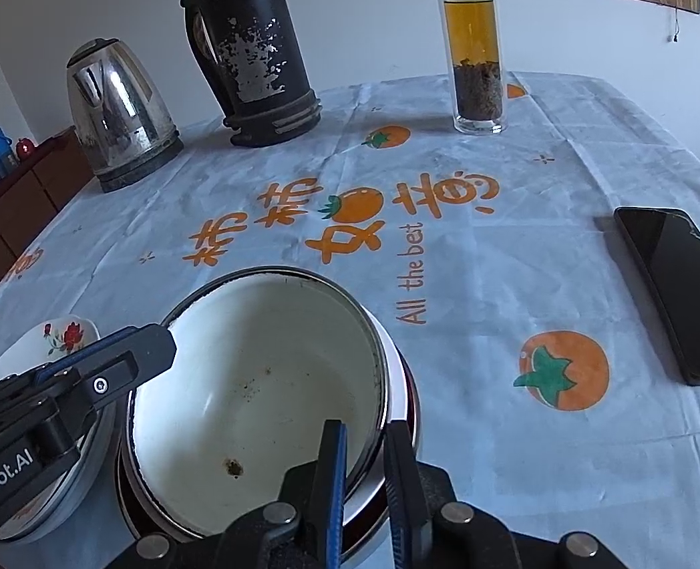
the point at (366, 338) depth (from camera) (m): 0.139
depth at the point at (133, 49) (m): 1.625
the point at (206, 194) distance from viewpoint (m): 0.448
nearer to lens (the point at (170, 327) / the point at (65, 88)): point at (170, 327)
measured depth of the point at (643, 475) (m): 0.142
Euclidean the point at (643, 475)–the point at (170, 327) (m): 0.227
